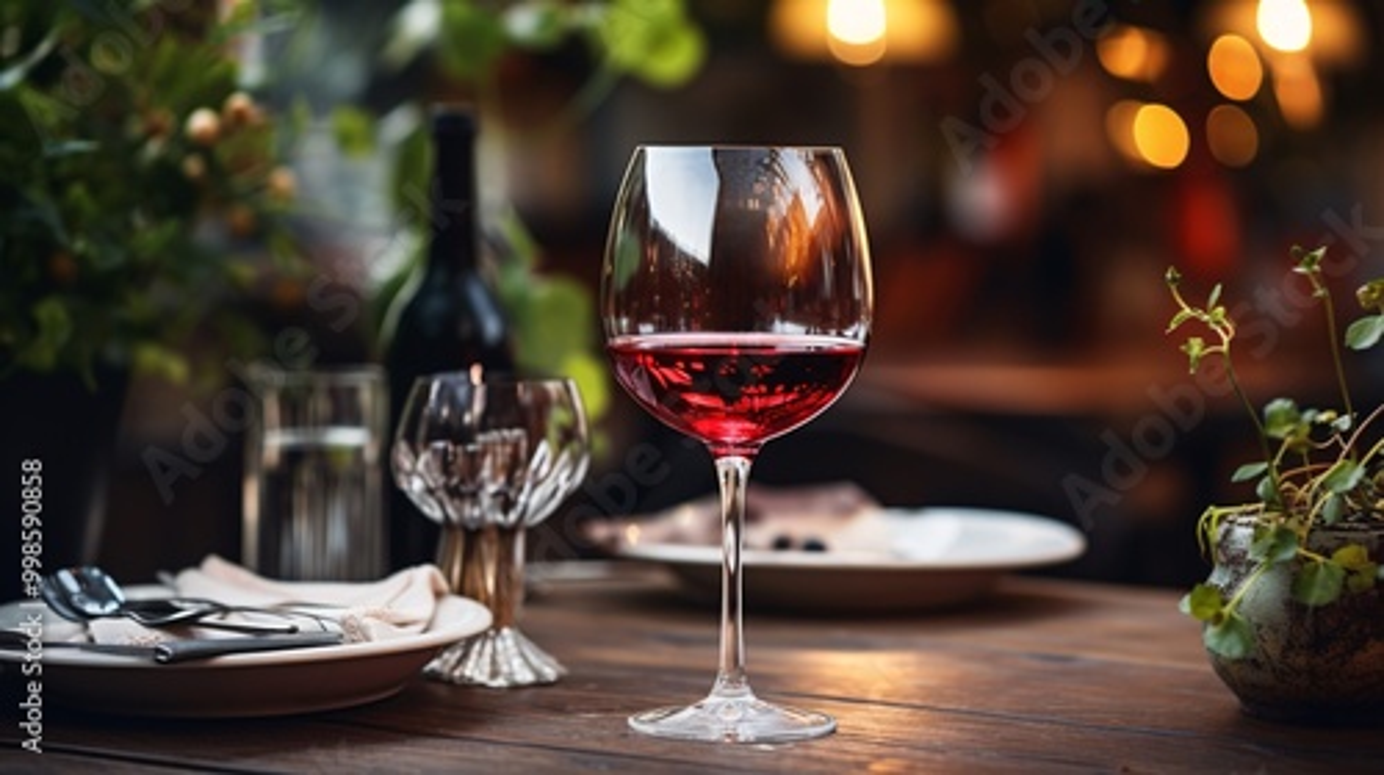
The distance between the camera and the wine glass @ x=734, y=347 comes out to 1.36 meters.
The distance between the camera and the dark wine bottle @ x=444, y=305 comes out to 1.78 meters.
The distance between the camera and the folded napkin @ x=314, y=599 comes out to 1.50 meters.
